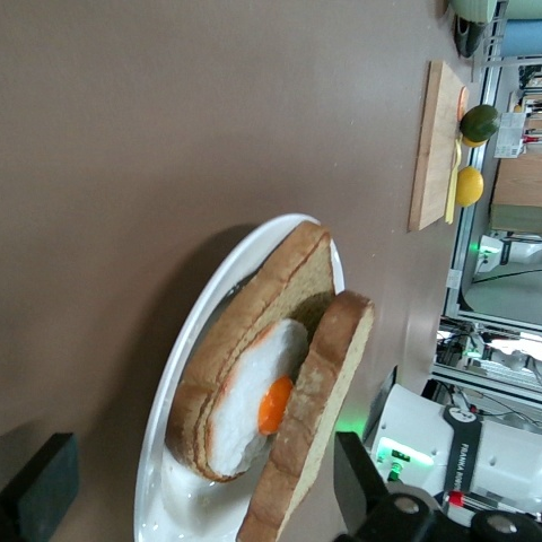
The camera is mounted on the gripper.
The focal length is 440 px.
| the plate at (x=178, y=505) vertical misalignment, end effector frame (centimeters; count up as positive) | -6 |
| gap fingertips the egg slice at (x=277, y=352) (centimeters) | 8 |
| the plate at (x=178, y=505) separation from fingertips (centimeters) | 9 |
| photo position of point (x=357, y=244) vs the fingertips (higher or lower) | higher |
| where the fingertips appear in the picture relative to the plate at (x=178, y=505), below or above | above |
